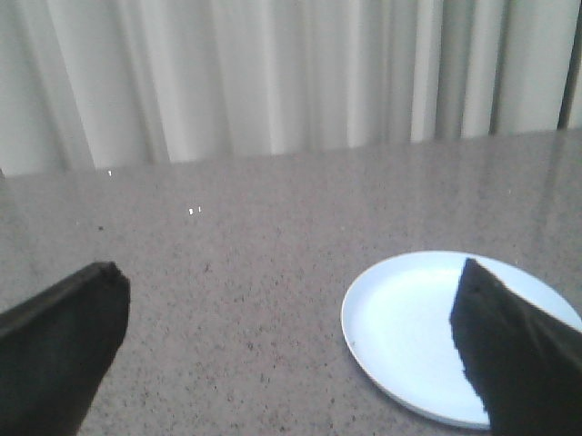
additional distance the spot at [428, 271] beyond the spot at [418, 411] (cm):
12.6
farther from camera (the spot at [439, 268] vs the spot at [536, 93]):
spot at [536, 93]
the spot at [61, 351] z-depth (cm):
7.7
